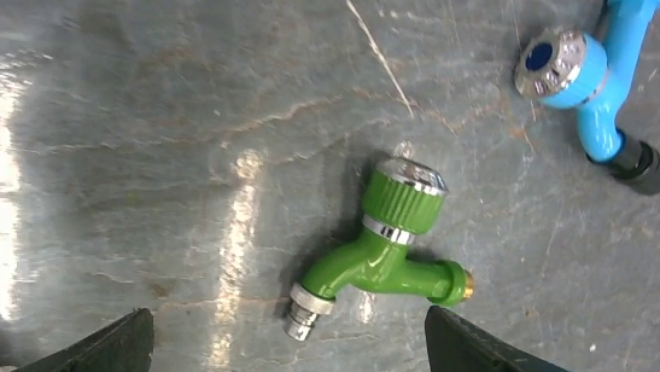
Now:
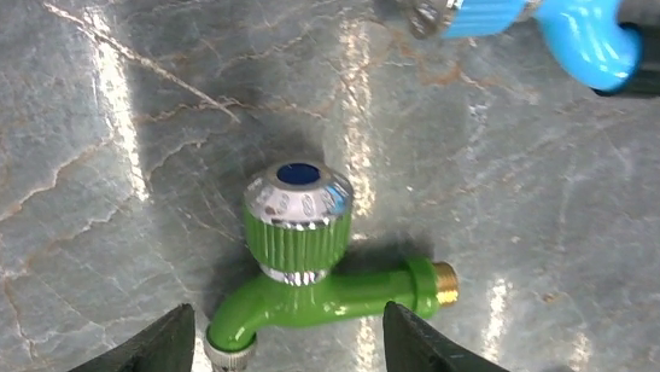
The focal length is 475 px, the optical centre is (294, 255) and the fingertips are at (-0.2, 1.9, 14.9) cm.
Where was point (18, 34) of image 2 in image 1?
[322, 9]
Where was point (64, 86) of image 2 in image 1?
[330, 52]
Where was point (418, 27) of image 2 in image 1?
[538, 89]
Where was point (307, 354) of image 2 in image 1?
[380, 321]
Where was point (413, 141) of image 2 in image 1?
[492, 168]
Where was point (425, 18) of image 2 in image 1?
[545, 85]
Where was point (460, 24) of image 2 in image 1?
[559, 97]
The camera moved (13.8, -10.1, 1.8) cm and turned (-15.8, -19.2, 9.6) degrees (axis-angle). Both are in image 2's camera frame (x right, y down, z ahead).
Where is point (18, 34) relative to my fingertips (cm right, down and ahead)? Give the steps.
Same point in image 1: (322, 9)
Lens distortion: small
With the camera's turn undone = (322, 9) rotated by (15.8, 19.2, -9.6) degrees = (448, -237)
Parallax in x = 448 - 18 = 430 px
Pixels from centre = 448 - 294 = 154 px
Depth = (focal length × move right - pixels from centre × move ahead) / parallax = (475 × 13.8 - 154 × 1.8) / 430 = (6555 - 277.2) / 430 = 6277.8 / 430 = 14.6 cm
Right of the camera ≈ -8.6 cm
Down from the camera ≈ -6.9 cm
Offset = (right, down, depth) - fingertips = (-8.6, -6.9, 14.6) - (-0.2, 1.9, 14.9) = (-8.4, -8.8, -0.3) cm
Between the fingers? no
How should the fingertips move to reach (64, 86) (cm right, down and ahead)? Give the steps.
Same point in image 1: (330, 52)
Lens distortion: small
With the camera's turn undone = (330, 52) rotated by (15.8, 19.2, -9.6) degrees = (466, -176)
Parallax in x = 466 - 64 = 402 px
Pixels from centre = 466 - 294 = 172 px
Depth = (focal length × move right - pixels from centre × move ahead) / parallax = (475 × 13.8 - 172 × 1.8) / 402 = (6555 - 309.6) / 402 = 6245.4 / 402 = 15.5 cm
Right of the camera = (x - centre x) × depth / focal length = (64 - 294) × 15.5 / 475 = -7.5 cm
Down from the camera = (y - centre y) × depth / focal length = (86 - 255) × 15.5 / 475 = -5.5 cm
Offset = (right, down, depth) - fingertips = (-7.5, -5.5, 15.5) - (-0.2, 1.9, 14.9) = (-7.3, -7.4, 0.6) cm
Between the fingers? no
